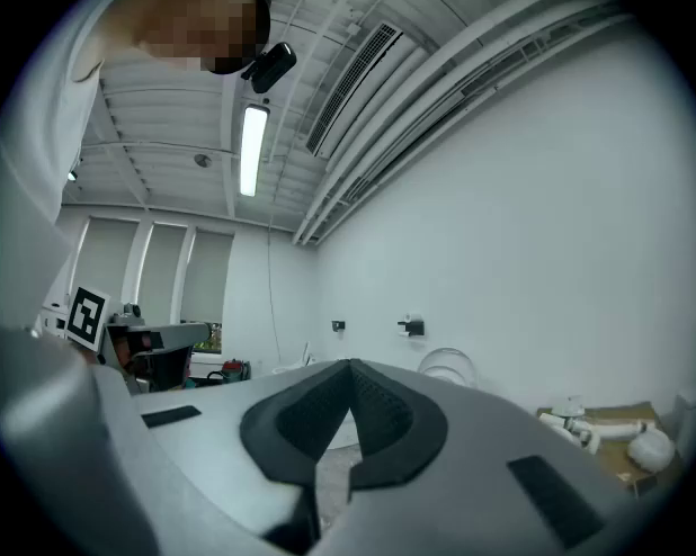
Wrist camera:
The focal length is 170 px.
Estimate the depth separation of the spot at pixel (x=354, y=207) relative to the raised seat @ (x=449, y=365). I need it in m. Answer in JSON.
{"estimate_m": 1.33}
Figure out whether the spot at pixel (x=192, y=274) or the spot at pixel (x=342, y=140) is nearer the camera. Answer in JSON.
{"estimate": "spot at pixel (x=342, y=140)"}
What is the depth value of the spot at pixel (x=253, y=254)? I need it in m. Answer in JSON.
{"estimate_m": 2.84}
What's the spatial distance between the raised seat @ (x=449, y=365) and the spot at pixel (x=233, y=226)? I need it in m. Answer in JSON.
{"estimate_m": 3.63}
